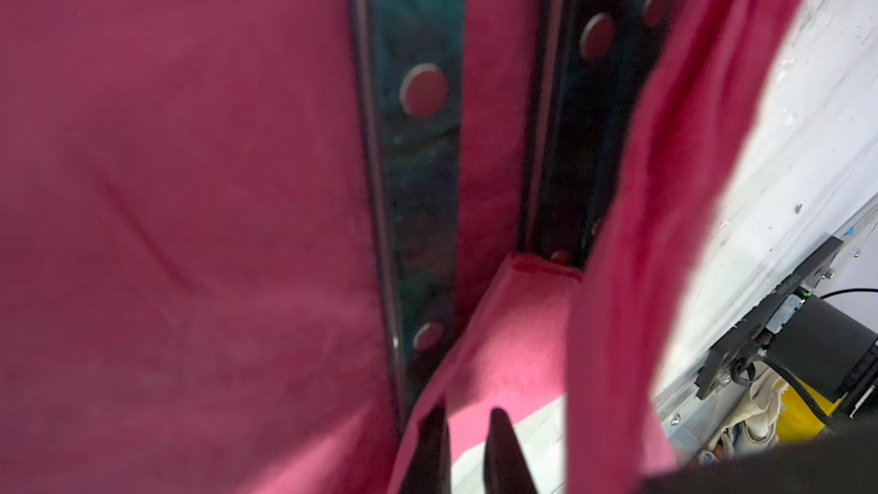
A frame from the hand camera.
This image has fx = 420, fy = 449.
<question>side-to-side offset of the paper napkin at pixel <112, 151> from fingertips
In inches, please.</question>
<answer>1.5 inches left.</answer>
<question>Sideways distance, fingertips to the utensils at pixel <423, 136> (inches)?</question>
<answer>0.2 inches left.</answer>
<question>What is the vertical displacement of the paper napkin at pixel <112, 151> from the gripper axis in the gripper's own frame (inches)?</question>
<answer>2.8 inches up.</answer>
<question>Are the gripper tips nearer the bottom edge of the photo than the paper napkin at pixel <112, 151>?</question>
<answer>Yes.</answer>
